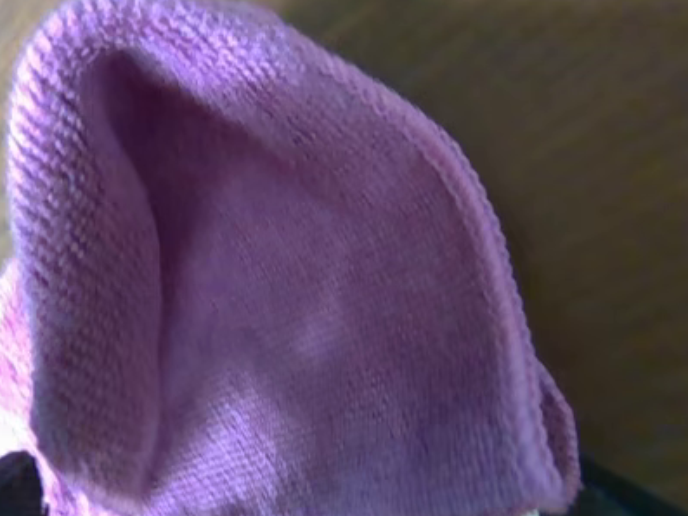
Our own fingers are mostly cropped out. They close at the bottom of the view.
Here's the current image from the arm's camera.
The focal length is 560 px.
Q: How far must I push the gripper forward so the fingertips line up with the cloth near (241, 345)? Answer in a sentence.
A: The approach-axis offset between the TCP and the cloth near (241, 345) is 2.7 cm.
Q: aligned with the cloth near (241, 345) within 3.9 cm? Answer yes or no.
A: Yes
